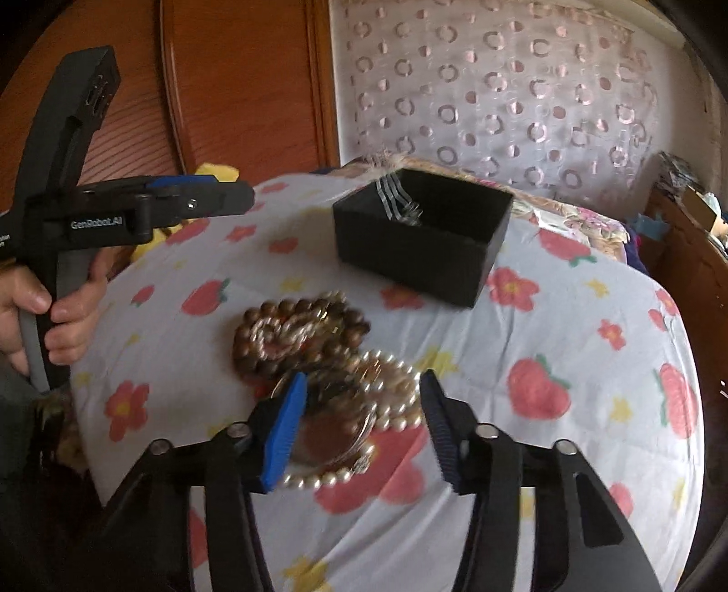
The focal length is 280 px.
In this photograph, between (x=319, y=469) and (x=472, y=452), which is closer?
(x=472, y=452)

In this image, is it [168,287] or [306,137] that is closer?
[168,287]

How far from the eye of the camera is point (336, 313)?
18.6cm

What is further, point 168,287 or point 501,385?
point 168,287

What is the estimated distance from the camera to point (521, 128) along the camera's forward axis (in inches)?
52.45

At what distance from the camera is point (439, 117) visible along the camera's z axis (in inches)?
61.65

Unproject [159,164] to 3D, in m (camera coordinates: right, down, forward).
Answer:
(-0.604, -0.424, 0.586)

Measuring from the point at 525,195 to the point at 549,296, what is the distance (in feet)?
3.62

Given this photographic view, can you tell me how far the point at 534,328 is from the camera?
0.18 meters

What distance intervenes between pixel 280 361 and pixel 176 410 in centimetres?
8.3

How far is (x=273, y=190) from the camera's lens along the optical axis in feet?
1.35

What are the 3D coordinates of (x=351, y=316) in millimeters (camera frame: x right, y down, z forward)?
(-7, 6, 180)

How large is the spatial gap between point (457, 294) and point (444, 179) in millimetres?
139

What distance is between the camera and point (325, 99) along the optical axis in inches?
40.91

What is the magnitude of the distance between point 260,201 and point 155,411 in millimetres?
331

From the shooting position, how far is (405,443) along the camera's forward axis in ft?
0.44

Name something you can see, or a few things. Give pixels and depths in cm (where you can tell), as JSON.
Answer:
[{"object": "brown bead strand", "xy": [281, 332]}, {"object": "bed", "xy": [592, 282], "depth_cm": 21.5}, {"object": "pearl strand", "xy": [390, 406]}]

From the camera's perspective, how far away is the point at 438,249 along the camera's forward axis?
0.18 metres
